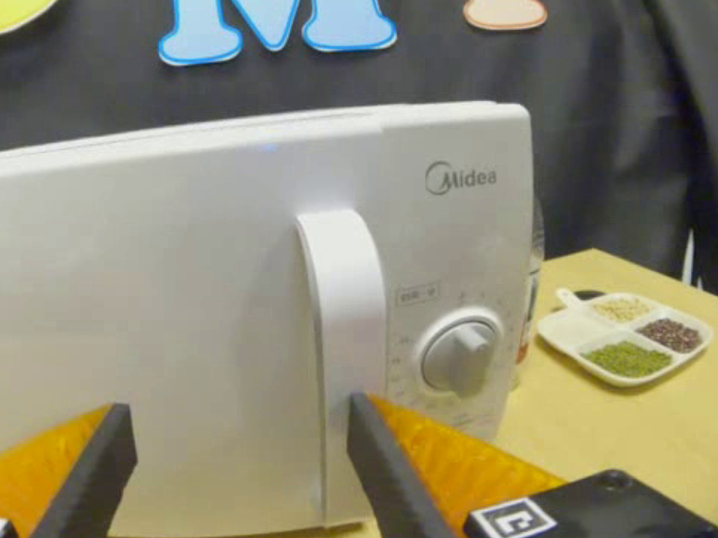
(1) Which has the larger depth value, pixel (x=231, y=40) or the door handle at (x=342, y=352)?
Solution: Pixel (x=231, y=40).
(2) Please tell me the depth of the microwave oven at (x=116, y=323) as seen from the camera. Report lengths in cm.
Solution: 16.4 cm.
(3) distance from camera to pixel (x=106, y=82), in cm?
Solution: 51.3 cm.
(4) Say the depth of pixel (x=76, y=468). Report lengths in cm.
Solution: 10.1 cm.
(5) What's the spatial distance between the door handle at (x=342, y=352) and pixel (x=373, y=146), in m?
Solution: 0.086 m.
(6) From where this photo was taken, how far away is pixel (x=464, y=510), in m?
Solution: 0.099 m.
